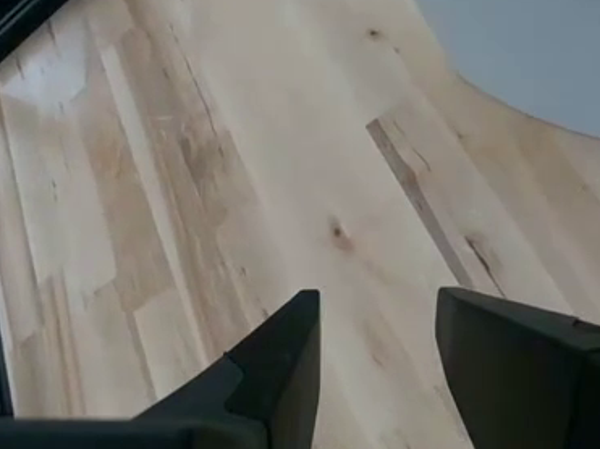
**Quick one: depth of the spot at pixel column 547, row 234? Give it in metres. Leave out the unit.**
0.279

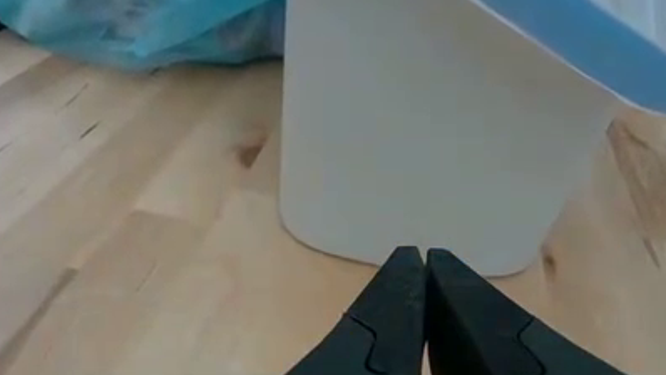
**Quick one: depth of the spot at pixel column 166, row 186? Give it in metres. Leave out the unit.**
0.294

